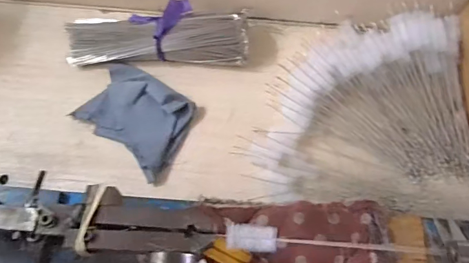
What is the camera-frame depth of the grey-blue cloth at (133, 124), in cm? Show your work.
Opposite edges: (74, 110), (160, 182)
True size parallel to the image plane ≈ 15.3 cm
Size in the image = √((160 − 74)² + (182 − 110)²) = 112 px
Focal length ≈ 390 px
Distance = focal length × true size / size in the image = 390 × 15.3 / 112 = 53.3 cm
